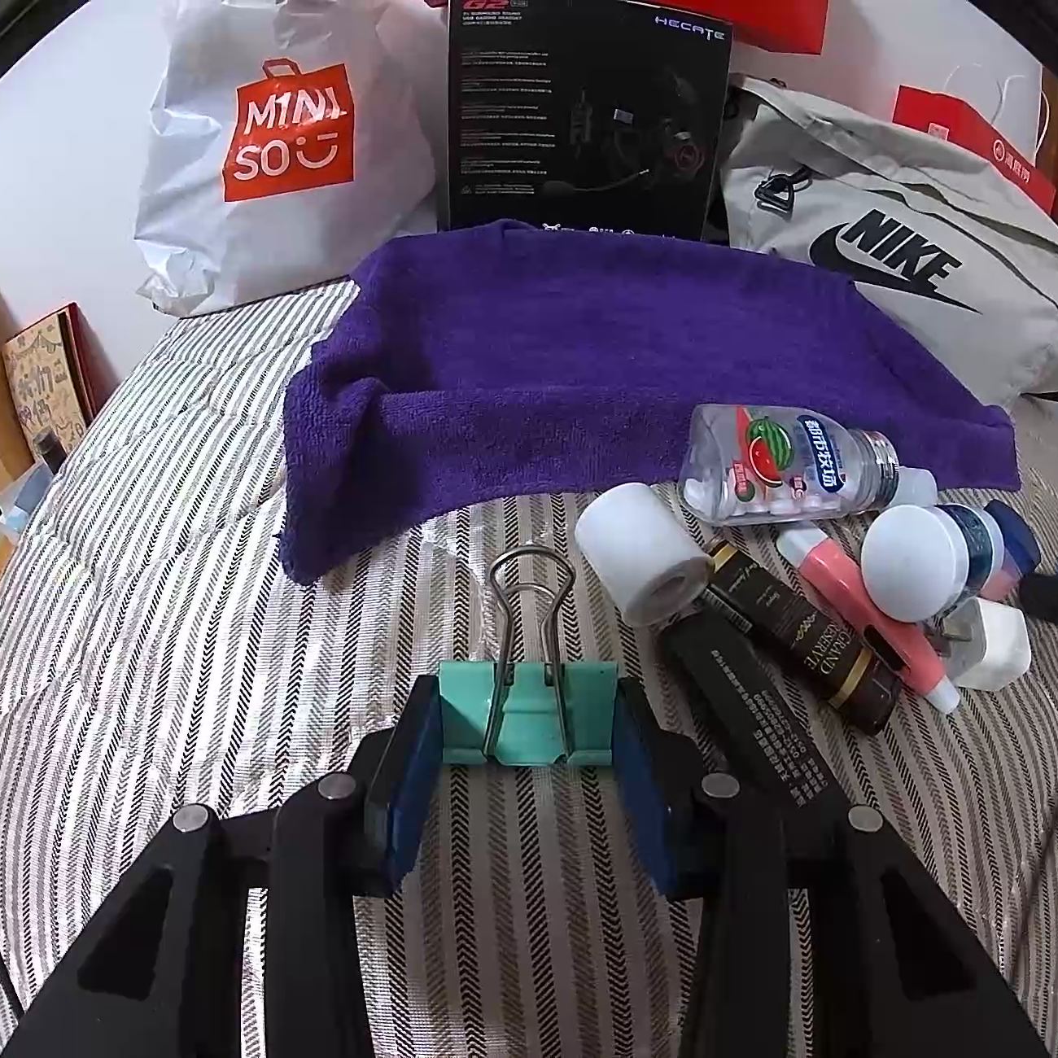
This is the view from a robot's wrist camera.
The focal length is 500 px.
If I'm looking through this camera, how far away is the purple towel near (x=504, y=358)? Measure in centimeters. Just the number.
21.9
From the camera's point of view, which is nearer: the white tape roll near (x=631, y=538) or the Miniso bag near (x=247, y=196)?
white tape roll
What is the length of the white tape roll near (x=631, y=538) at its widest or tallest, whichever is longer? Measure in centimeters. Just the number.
3.9
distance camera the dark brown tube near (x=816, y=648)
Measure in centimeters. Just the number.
12.4
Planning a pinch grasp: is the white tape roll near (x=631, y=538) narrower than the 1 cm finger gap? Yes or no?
No.
